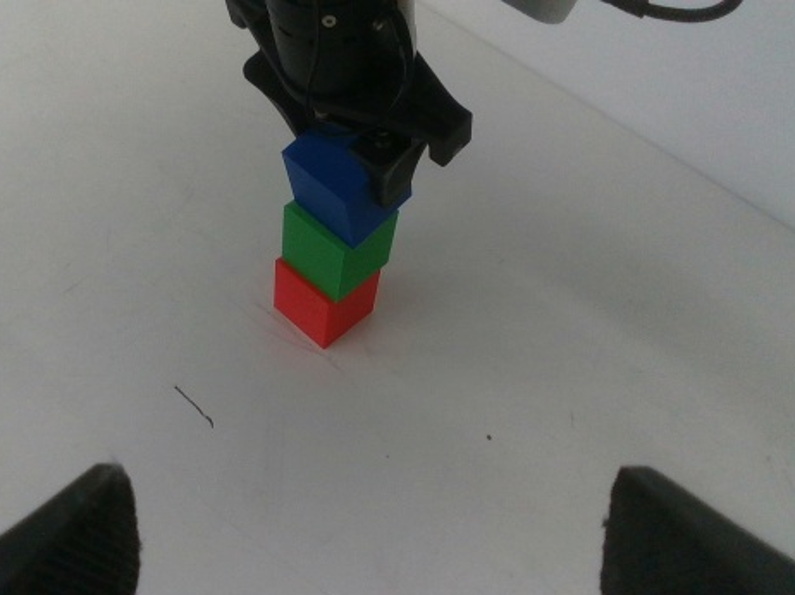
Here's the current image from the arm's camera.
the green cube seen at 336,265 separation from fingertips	34.2 cm
